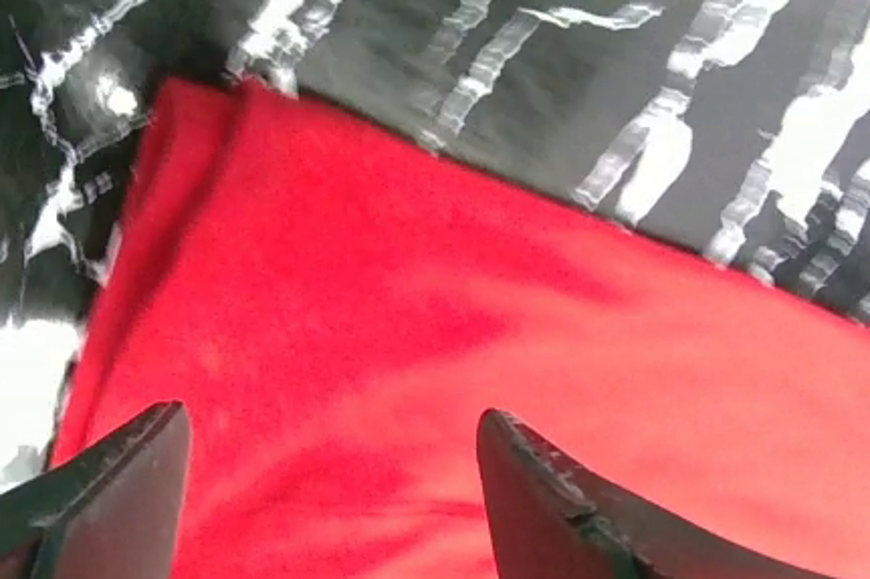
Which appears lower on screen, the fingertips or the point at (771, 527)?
The point at (771, 527) is lower in the frame.
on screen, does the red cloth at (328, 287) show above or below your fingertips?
In the picture, the red cloth at (328, 287) is above the fingertips.
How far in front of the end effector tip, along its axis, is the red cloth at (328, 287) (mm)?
Looks like 38 mm.
